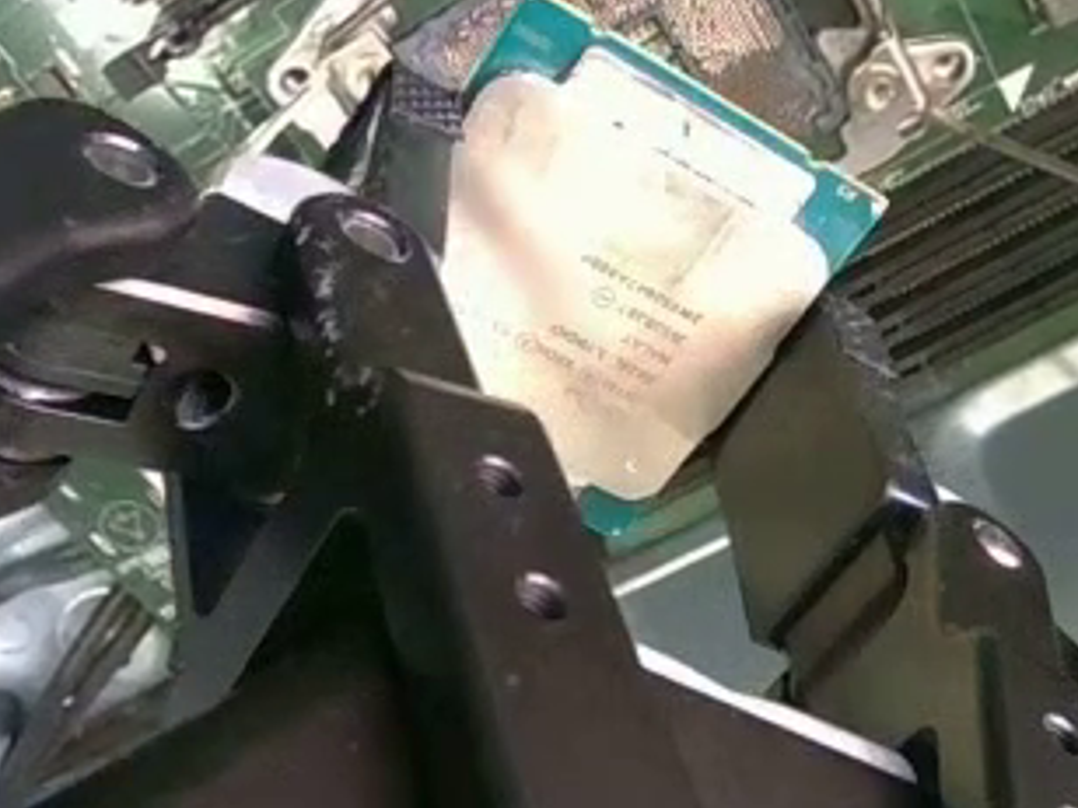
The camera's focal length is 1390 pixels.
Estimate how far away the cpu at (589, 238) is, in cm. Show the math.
Real size ≈ 4.5 cm
Opposite edges: (452, 125), (758, 377)
Size in the image = √((758 - 452)² + (377 - 125)²) = 396 px
Distance from the camera = focal length × real size / size in the image = 1390 × 4.5 / 396 = 15.8 cm
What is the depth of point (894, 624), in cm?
11.7
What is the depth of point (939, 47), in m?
0.232
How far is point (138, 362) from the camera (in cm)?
10.8
